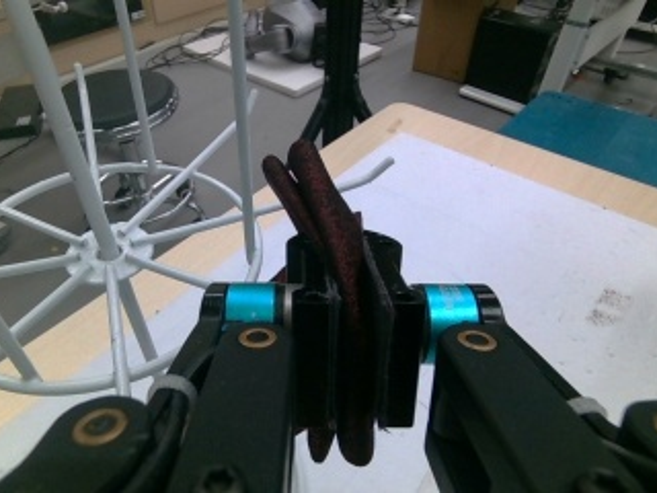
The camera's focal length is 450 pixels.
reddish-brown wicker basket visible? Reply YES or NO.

NO

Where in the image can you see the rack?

(107, 251)

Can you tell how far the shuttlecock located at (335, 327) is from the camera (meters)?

not in view

